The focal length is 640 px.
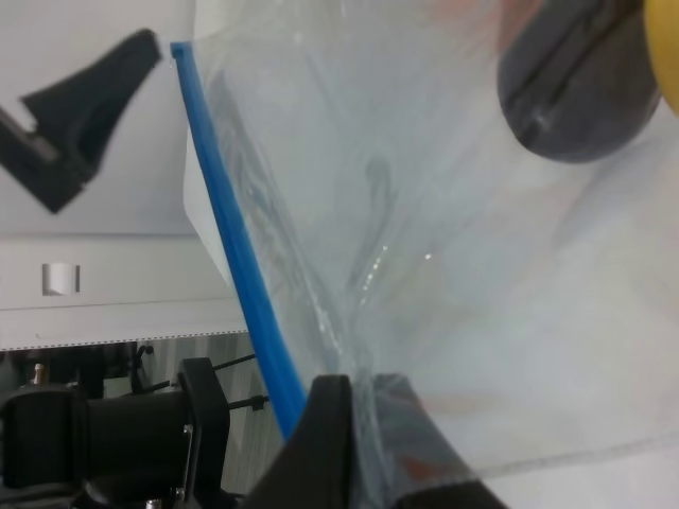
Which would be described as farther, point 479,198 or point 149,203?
point 149,203

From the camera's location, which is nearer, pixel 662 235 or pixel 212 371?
pixel 662 235

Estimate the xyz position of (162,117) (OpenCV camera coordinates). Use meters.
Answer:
(-0.238, -0.193, 0.879)

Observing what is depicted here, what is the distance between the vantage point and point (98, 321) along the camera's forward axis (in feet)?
5.03

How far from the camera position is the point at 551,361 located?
26.8 centimetres

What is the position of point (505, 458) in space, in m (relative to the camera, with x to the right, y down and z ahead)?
(0.077, 0.091, 0.294)

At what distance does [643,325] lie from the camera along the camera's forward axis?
0.765 ft

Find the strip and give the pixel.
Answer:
(227, 233)

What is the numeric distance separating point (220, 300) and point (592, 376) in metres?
1.37

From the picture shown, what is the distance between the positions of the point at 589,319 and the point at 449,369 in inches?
3.52

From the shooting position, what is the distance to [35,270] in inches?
57.04

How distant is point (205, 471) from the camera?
600 millimetres

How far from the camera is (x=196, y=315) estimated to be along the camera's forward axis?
1576 mm

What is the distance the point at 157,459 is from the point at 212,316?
39.65 inches

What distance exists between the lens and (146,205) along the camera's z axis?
3.064ft

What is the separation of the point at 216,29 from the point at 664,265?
2.025 ft

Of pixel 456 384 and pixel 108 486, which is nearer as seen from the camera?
pixel 456 384

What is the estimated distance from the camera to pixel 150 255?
147.3 centimetres
